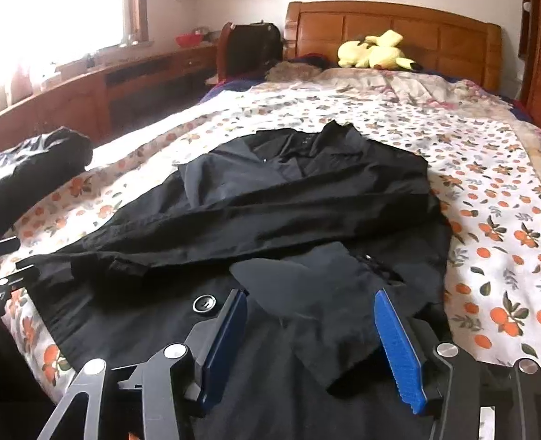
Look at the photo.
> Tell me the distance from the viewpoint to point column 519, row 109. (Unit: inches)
Around 38.9 in.
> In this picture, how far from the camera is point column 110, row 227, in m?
Around 0.355 m.
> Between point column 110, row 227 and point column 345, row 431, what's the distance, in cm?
Around 36.1 cm.
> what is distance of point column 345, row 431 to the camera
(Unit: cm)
Around 15.0 cm.
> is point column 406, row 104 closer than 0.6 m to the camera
No.
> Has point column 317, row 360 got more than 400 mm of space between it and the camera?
No.
